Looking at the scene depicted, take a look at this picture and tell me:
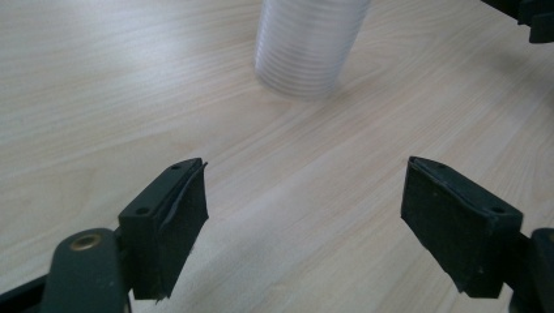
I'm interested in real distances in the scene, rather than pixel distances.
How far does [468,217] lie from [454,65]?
11.46 inches

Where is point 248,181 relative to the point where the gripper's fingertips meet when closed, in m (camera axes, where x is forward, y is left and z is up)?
(0.055, 0.026, -0.007)

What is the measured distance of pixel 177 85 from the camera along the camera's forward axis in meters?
0.204

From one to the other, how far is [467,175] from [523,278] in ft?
0.551

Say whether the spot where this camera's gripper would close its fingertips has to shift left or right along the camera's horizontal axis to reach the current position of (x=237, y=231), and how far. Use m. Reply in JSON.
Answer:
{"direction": "left", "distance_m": 0.031}

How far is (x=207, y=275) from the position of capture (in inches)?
5.27

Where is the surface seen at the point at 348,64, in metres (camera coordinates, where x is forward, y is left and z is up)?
(0.261, -0.065, 0.085)

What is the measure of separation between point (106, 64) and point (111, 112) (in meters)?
0.049

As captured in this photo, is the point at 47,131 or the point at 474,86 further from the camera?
the point at 474,86

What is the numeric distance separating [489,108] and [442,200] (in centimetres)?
24.6

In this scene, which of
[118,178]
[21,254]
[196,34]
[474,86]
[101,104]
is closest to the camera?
[21,254]

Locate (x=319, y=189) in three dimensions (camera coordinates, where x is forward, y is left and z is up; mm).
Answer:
(174, -26, -20)

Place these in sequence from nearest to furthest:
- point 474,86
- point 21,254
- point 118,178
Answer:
point 21,254, point 118,178, point 474,86

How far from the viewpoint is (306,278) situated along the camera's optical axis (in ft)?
0.466

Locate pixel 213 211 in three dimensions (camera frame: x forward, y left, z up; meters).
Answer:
(0.153, 0.034, -0.030)

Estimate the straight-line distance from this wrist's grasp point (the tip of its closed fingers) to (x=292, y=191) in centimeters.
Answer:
5.8

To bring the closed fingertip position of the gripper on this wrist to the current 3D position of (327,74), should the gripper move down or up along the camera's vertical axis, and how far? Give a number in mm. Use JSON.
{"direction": "up", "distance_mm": 66}

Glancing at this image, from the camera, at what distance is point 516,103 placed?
0.279 m

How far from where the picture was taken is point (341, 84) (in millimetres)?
241

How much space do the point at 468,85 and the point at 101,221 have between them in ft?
1.077

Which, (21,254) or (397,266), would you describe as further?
(397,266)

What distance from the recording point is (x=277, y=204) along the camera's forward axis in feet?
0.536

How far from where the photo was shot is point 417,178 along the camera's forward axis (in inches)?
3.54

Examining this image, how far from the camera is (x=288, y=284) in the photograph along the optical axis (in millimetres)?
138

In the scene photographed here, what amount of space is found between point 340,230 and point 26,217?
0.517 ft

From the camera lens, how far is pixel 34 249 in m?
0.127
